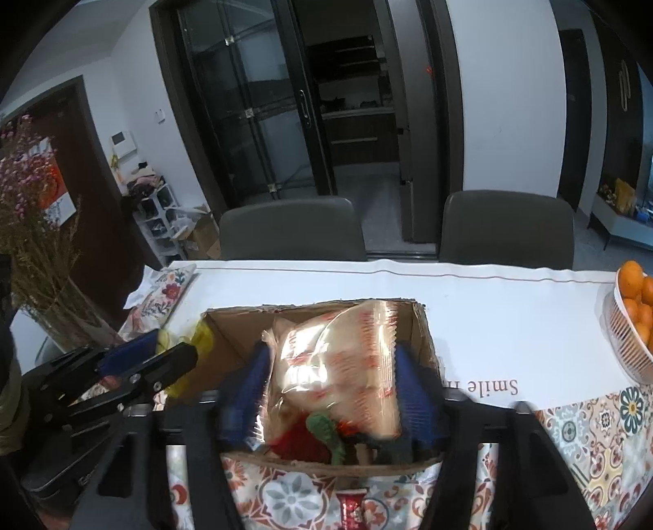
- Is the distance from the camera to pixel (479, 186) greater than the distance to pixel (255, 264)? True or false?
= True.
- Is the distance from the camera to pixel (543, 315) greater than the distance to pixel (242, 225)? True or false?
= False.
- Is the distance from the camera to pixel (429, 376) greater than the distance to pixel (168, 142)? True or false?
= False.
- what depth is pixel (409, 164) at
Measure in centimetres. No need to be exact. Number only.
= 133
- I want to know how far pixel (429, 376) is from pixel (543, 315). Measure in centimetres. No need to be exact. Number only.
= 41
